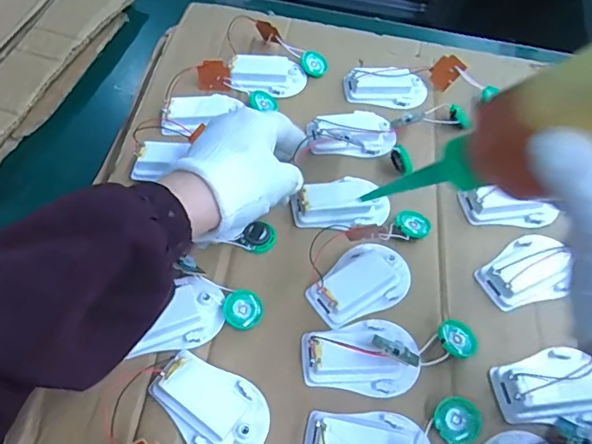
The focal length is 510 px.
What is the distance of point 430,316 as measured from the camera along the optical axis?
37.9 centimetres

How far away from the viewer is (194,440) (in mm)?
315

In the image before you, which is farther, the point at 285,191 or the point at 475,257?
the point at 475,257

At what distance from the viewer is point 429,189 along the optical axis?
1.460 ft

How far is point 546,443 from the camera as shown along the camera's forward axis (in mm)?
320

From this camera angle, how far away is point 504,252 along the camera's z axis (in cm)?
41.1

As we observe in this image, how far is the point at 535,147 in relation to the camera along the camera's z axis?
21.6cm

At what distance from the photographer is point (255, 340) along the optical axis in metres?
0.362

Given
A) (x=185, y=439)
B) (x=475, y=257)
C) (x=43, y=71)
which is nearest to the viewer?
(x=185, y=439)

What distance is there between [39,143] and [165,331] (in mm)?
269

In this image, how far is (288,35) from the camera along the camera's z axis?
0.595m

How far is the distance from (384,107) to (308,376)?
0.898 ft

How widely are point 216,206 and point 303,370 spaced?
0.437 ft

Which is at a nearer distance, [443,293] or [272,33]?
[443,293]

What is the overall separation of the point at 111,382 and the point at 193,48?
34.2cm

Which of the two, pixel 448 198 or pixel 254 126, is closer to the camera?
pixel 254 126

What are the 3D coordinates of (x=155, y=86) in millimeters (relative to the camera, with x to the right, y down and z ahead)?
(-135, -130, 480)

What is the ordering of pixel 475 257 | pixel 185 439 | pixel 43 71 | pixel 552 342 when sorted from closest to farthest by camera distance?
pixel 185 439, pixel 552 342, pixel 475 257, pixel 43 71

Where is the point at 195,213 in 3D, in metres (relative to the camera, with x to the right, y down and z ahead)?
(-0.058, -0.005, 0.287)

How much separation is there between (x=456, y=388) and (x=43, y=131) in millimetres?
443

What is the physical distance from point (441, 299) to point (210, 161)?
0.205 metres

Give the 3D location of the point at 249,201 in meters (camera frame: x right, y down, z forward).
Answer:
(-0.029, -0.013, 0.309)

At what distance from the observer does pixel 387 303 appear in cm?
37.8
